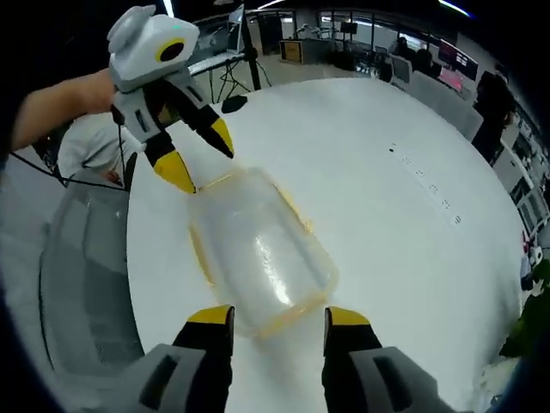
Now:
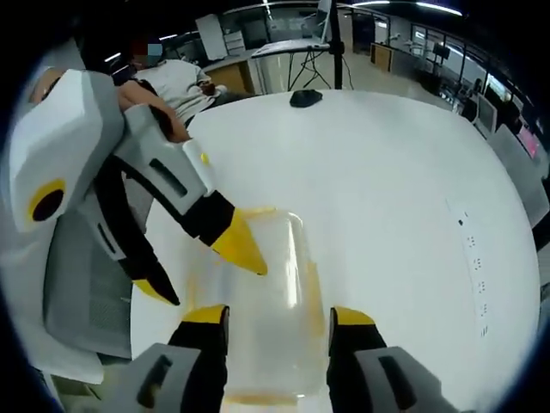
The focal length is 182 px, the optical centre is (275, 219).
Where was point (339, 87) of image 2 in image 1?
[259, 88]
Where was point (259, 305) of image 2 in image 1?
[256, 261]
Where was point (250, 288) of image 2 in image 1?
[243, 252]
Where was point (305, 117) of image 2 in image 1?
[238, 120]
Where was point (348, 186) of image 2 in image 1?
[290, 155]
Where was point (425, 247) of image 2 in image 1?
[368, 176]
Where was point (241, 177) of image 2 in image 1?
[202, 177]
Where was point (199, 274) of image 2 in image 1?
[194, 262]
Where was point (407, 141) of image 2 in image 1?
[328, 111]
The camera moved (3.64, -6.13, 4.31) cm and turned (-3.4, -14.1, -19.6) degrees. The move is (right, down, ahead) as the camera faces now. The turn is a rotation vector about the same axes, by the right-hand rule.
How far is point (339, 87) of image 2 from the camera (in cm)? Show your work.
In image 1: (259, 88)
Lens distortion: too large to triangulate
Depth by eye ≈ 63.4 cm
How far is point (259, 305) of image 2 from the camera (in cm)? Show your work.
In image 1: (256, 261)
Lens distortion: too large to triangulate
Depth by eye ≈ 19.9 cm
